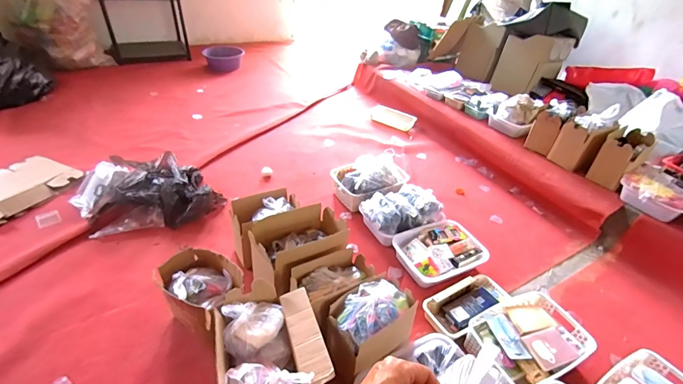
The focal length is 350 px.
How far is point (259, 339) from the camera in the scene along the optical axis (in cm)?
72.6

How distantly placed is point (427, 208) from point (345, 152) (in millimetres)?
648

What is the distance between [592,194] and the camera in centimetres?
136.0

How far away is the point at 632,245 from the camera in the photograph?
1290 mm

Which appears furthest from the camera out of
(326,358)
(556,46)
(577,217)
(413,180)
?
(556,46)

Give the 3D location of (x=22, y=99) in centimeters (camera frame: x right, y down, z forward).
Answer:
(-181.5, -52.8, 198.1)

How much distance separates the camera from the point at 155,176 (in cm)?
136.9

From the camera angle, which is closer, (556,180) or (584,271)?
(584,271)

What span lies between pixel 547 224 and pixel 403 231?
68.3cm

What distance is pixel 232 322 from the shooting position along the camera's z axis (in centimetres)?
73.4

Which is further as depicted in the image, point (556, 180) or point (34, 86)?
point (34, 86)

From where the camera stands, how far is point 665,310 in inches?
44.51

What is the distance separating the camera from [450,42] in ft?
8.315

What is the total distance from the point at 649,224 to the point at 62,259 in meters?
1.958

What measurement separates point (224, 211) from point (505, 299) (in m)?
0.990

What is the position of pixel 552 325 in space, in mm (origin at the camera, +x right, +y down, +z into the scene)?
(568, 358, 934)

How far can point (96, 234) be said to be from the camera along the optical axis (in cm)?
114.9

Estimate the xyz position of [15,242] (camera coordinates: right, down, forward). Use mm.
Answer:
(-1032, 159, 1099)

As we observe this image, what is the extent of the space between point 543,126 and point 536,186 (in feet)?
0.884

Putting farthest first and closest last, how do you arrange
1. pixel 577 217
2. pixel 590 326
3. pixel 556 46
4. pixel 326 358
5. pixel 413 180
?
pixel 556 46 > pixel 413 180 > pixel 577 217 > pixel 590 326 > pixel 326 358

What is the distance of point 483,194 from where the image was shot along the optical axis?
5.225 feet

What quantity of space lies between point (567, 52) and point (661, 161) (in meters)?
1.013

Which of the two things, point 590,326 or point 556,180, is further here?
point 556,180
